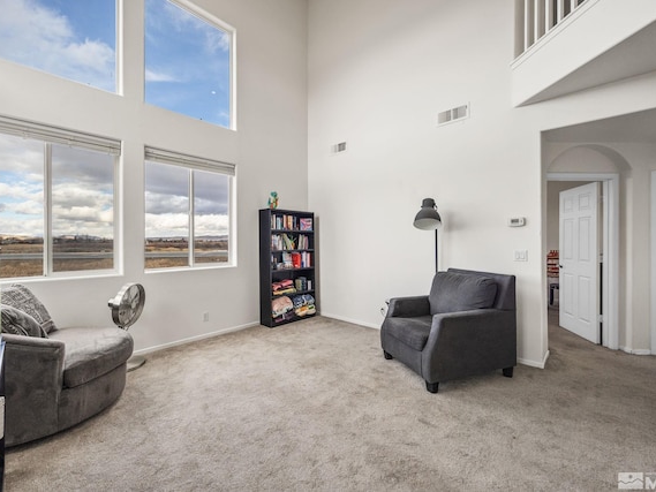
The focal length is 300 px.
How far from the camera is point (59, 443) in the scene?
1763mm

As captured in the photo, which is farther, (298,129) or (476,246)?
(298,129)

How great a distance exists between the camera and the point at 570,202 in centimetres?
413

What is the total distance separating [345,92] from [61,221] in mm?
3939

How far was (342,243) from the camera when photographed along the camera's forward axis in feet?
15.1

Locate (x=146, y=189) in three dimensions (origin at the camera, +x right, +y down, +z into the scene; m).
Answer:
(-2.13, -0.66, 3.43)

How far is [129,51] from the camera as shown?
306 centimetres

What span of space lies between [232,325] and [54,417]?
7.40 ft

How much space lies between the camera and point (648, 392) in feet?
8.02

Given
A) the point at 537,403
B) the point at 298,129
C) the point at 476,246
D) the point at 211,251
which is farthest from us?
the point at 298,129

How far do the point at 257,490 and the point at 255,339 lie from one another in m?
2.29

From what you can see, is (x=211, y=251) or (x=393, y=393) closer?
(x=393, y=393)

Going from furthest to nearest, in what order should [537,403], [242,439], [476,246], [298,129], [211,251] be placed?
1. [298,129]
2. [211,251]
3. [476,246]
4. [537,403]
5. [242,439]

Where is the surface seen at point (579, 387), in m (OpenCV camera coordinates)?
(2.06, 1.16, 2.51)

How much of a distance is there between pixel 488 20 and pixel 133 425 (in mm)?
4825

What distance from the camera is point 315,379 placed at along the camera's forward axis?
2628 mm

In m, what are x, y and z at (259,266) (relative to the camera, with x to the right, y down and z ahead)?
(-1.01, 0.30, 4.35)

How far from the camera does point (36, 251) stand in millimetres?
2654

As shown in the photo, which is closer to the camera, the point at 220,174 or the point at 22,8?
the point at 22,8

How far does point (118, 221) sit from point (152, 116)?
1220 millimetres

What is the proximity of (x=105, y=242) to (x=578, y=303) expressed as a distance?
18.5ft

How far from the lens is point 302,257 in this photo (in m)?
4.71

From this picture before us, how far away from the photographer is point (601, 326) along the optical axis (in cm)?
355
